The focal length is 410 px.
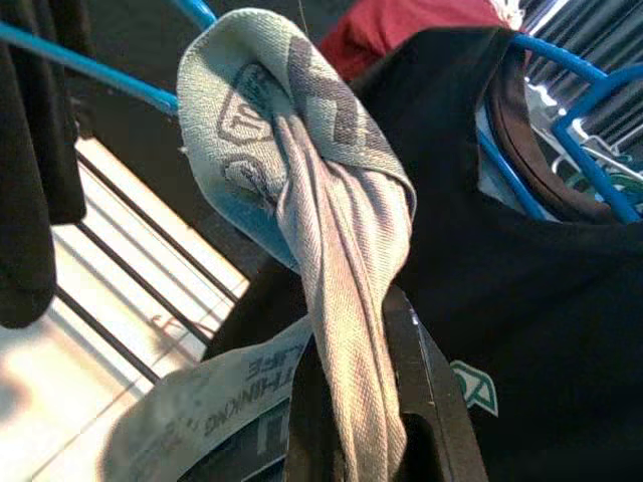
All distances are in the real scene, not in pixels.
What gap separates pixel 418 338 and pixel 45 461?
0.779 meters

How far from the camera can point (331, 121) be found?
9.8 centimetres

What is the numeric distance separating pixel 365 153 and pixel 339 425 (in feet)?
0.194

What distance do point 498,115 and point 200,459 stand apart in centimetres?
23.9

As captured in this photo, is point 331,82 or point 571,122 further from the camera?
point 571,122

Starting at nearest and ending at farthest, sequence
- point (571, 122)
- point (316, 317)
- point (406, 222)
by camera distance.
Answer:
point (316, 317)
point (406, 222)
point (571, 122)

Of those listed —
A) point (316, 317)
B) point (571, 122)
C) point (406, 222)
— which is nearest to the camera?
point (316, 317)

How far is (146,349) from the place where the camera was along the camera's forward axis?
0.774m

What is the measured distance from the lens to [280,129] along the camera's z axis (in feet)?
0.335

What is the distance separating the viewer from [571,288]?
0.683 ft

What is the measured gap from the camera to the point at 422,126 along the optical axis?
27.3 centimetres

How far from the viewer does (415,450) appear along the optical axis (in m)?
0.064

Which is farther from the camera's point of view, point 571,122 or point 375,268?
point 571,122

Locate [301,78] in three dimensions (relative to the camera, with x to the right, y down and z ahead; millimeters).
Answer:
(-5, -39, 100)

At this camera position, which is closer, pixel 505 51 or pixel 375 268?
pixel 375 268

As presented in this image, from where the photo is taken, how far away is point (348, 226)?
0.085 m

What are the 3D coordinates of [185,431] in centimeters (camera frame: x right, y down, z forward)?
(-4.7, 6.8, 13.9)

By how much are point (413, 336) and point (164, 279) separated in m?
0.863

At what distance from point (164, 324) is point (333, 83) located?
80.4 cm

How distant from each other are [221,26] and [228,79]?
13 millimetres

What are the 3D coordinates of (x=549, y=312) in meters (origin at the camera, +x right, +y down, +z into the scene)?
(0.120, 0.041, 0.214)

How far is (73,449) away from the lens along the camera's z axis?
64.7 cm

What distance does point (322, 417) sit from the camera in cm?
6.6
